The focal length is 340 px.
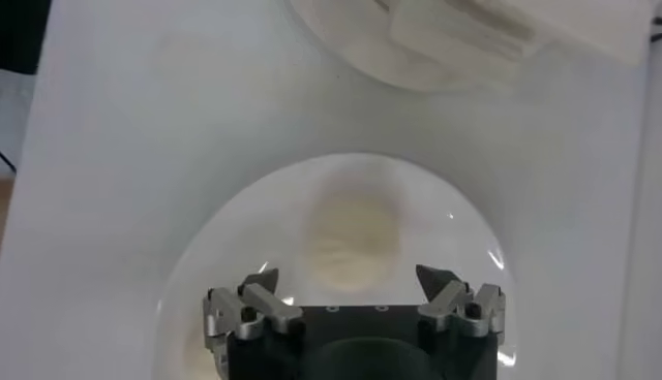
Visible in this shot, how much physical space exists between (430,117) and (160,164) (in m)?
0.24

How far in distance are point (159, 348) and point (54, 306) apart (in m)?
0.08

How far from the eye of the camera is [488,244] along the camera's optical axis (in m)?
0.31

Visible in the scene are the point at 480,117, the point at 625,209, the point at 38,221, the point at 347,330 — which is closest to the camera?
the point at 347,330

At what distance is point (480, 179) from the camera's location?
333 mm

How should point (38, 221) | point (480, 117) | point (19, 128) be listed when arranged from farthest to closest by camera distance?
1. point (19, 128)
2. point (480, 117)
3. point (38, 221)

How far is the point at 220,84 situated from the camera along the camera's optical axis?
0.27 m

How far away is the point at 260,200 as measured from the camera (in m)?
0.26

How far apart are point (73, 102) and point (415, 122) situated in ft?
0.90

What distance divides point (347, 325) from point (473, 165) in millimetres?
239

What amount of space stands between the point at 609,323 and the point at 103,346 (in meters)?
0.49

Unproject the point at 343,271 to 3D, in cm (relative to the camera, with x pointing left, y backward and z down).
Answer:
(-0.9, -29.1, 6.4)

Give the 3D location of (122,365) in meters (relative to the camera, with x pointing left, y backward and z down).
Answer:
(0.157, -0.251, 0.126)

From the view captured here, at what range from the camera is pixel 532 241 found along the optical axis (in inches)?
13.65

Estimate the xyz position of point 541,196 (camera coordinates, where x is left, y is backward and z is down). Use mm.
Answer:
(-216, -351, 0)

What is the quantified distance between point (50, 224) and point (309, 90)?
220 millimetres

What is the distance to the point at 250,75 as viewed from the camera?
0.919 ft

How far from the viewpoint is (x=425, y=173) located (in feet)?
0.96

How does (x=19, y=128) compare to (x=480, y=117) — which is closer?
(x=480, y=117)

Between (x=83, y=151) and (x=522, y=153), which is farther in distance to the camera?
(x=522, y=153)

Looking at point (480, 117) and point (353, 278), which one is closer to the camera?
point (353, 278)

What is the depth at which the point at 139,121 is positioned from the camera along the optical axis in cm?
25.8

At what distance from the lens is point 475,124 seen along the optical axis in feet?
1.09
